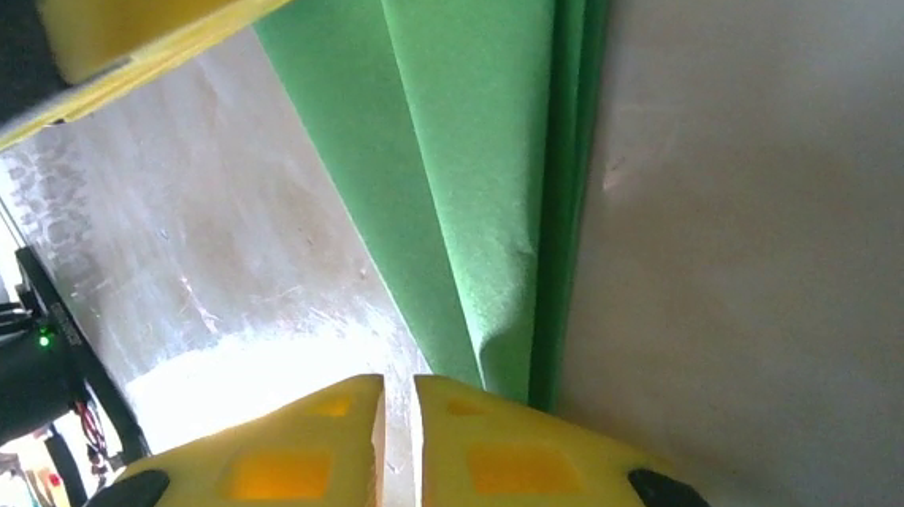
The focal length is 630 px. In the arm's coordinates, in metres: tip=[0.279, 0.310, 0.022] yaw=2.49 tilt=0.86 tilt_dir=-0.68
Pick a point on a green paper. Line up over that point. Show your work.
Green paper: at (419, 64)
Going straight down, the gripper lands at: (449, 373)
Offset right in the image ≈ -0.006 m
Offset up in the image ≈ 0.049 m
Image right, in the arm's axes = (cos(yaw), sin(yaw)) = (cos(2.49), sin(2.49)) = (-0.795, 0.606)
Image up, in the arm's axes = (-sin(yaw), cos(yaw)) = (-0.606, -0.795)
Move = offset right × image right + offset up × image up = -0.006 × (-0.795, 0.606) + 0.049 × (-0.606, -0.795) = (-0.025, -0.043) m
Goal = tip + move = (0.279, 0.310) + (-0.025, -0.043) = (0.254, 0.267) m
Length of the move = √((-0.025)² + (-0.043)²) = 0.050 m
Lined up before moving (within 0.02 m)? 0.050 ≥ 0.02, so no
